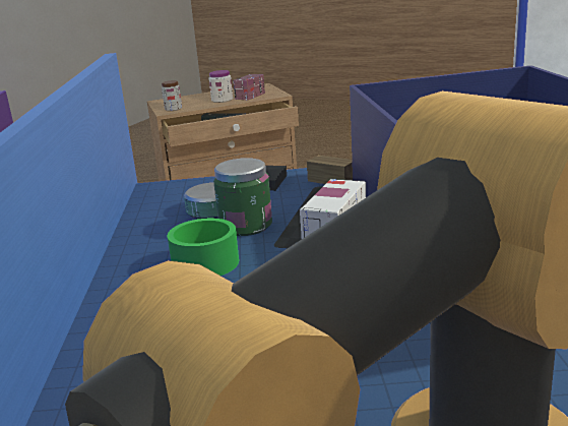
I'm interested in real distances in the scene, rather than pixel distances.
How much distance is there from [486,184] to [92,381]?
24.0 centimetres

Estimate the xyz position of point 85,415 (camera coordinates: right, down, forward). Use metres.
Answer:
(-0.098, 0.100, 0.318)

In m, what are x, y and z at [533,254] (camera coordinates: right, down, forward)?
(0.136, 0.023, 0.368)

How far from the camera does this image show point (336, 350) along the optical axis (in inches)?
13.05

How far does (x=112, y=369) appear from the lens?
0.323 meters

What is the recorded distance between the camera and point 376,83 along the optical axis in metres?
1.076

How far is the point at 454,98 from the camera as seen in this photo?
439 mm

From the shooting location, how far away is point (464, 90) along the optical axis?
43.27 inches

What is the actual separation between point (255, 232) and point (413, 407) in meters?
0.468

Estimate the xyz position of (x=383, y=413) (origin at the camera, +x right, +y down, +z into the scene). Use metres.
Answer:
(0.088, 0.177, 0.585)

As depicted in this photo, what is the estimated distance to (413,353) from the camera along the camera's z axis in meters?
0.666

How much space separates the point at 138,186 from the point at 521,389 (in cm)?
90.1

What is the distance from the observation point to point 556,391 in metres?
0.599

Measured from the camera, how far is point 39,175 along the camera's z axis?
0.693 m

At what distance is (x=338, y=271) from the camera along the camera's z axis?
35.4cm
